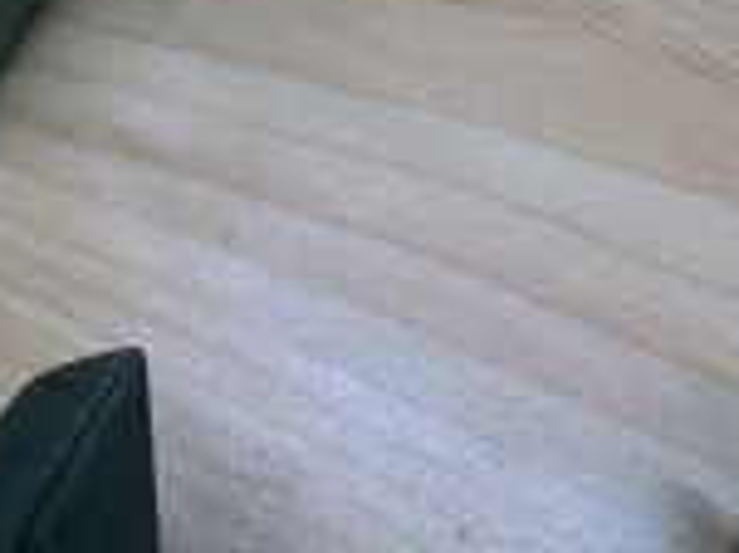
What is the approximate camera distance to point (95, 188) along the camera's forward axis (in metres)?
0.133

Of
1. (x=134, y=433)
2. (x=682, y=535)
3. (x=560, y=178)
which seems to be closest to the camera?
(x=134, y=433)

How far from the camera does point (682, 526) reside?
0.357 ft

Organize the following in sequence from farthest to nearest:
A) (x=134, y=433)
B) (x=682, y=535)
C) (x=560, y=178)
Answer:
(x=560, y=178) → (x=682, y=535) → (x=134, y=433)

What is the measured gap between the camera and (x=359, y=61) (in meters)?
0.146

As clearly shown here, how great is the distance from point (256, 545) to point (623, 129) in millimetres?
72

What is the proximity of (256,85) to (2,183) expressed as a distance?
0.114ft

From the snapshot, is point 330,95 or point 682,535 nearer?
point 682,535

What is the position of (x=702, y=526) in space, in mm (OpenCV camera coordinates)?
(35, 26, 109)

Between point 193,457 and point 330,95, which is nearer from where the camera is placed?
point 193,457

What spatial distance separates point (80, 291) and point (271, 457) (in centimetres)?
3.1

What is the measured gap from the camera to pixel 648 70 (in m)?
0.146

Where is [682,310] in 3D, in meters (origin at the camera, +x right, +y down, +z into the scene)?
(0.036, 0.004, 0.124)

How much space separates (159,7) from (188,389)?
0.061 meters

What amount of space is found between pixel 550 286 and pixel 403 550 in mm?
37

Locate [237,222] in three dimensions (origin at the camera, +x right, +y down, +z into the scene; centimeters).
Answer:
(-1.6, -0.6, 13.0)

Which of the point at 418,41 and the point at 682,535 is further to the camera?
the point at 418,41

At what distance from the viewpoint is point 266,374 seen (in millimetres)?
118

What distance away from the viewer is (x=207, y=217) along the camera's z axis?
0.428ft

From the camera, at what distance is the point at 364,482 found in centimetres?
11.1

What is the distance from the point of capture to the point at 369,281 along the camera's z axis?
12.6cm

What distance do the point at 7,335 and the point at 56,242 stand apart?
0.045ft

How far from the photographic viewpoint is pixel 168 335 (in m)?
0.121
